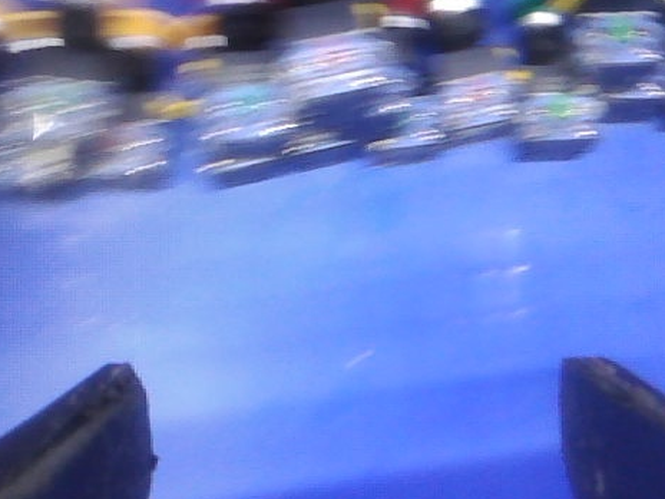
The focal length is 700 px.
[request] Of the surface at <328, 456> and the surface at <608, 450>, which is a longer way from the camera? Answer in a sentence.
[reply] Comparing the surface at <608, 450> and the surface at <328, 456>, the more distant object is the surface at <328, 456>.
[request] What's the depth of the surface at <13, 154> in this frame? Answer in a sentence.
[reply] The z-distance from the camera to the surface at <13, 154> is 30.2 centimetres.
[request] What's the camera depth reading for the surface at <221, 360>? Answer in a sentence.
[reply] From the lens, the surface at <221, 360> is about 31.4 centimetres away.
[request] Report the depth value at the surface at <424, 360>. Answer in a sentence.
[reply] The depth at the surface at <424, 360> is 31.8 centimetres.
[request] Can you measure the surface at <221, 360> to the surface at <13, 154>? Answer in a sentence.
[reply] The estimated distance from the surface at <13, 154> to the surface at <221, 360> is 12.4 centimetres.
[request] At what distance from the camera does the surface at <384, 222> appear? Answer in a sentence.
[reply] From the look of it, the surface at <384, 222> is 33.5 centimetres from the camera.
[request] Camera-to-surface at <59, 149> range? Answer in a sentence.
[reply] Measured from the camera, the surface at <59, 149> is 30.4 centimetres away.
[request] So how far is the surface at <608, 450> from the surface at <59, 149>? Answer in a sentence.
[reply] As the crow flies, the surface at <608, 450> to the surface at <59, 149> is 26.8 centimetres.
